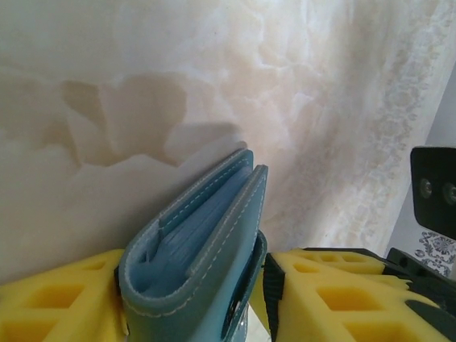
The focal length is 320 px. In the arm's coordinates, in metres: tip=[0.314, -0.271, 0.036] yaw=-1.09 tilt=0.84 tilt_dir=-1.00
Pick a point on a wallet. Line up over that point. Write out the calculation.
Wallet: at (188, 271)
Where the gripper would land: (200, 266)
Error right in the picture ~ -0.012 m
Error up in the picture ~ 0.012 m
Picture right, in the arm's axes = (cos(yaw), sin(yaw)) = (cos(-1.09), sin(-1.09)) = (0.462, -0.887)
Picture up, in the arm's axes = (-sin(yaw), cos(yaw)) = (0.887, 0.462)
Move = error right * picture right + error up * picture up = -0.012 * (0.462, -0.887) + 0.012 * (0.887, 0.462) = (0.005, 0.016) m
Goal = tip + move = (0.314, -0.271) + (0.005, 0.016) = (0.319, -0.255) m
Length of the move = sqrt(0.005**2 + 0.016**2) = 0.017 m
Lined up before moving (within 0.02 m)? 0.017 < 0.02, so yes
